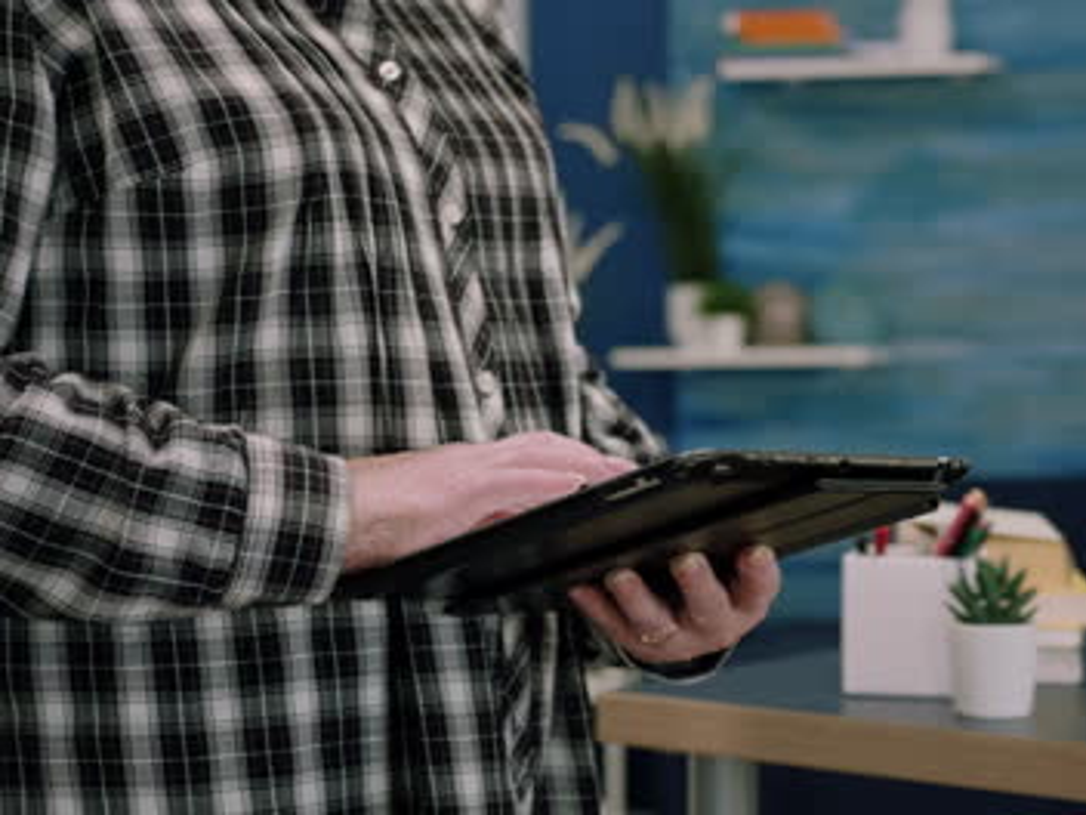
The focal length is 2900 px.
depth of the white pot at pixel (994, 671)
[A] 7.25 m
[B] 3.41 m
[C] 0.75 m
[D] 1.60 m
=> D
When you look at this photo, can you tell me which of the two, the pen holder or the wooden shelf at pixel (856, 66), is positioned farther away from the camera that took it?
[A] the pen holder
[B] the wooden shelf
=> B
What gripper opening do I need for the white pot at pixel (994, 671)?
[A] 0.08 m
[B] 0.03 m
[C] 0.05 m
=> C
Width of the pen holder please.
[A] 0.16 m
[B] 0.08 m
=> B
Guess the length of the wooden shelf at pixel (856, 66).
[A] 0.38 m
[B] 0.19 m
=> A
Along the viewing direction, how far away is the black tablet?
[A] 0.76 m
[B] 1.29 m
[C] 2.21 m
[D] 3.76 m
=> B
